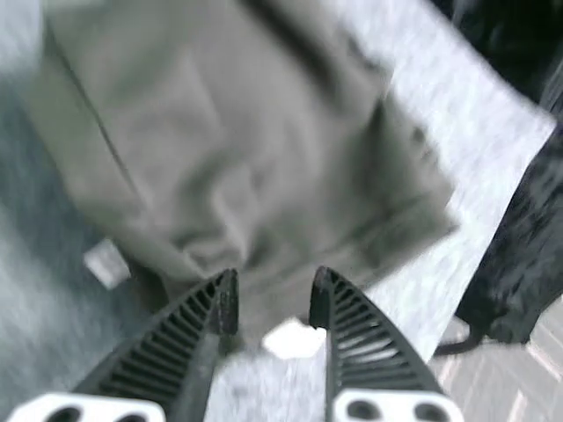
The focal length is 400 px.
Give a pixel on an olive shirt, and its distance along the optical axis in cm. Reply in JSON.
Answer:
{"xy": [238, 132], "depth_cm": 19.8}

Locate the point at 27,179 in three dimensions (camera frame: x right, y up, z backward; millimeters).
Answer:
(-109, 12, -177)

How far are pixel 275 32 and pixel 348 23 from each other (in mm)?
97

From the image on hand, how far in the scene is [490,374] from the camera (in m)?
0.97

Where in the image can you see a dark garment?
[519,256]

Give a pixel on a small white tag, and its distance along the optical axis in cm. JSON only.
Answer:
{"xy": [106, 262], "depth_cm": 18.0}

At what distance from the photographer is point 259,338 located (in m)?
0.18

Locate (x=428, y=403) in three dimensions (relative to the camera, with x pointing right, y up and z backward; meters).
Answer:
(0.028, -0.035, -0.073)

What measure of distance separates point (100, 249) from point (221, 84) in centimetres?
9.6

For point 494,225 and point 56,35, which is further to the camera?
point 494,225

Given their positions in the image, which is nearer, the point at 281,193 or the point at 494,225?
the point at 281,193

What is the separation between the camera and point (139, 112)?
176 mm

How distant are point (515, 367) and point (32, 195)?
45.83 inches

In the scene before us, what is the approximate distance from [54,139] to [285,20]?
12.4 centimetres

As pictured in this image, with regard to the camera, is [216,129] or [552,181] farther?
[552,181]

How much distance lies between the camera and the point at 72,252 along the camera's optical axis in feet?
0.58

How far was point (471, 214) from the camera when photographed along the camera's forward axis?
0.27m

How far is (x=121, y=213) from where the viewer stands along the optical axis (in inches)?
6.51

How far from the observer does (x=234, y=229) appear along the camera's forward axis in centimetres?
18.6

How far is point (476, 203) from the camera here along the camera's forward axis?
11.01 inches
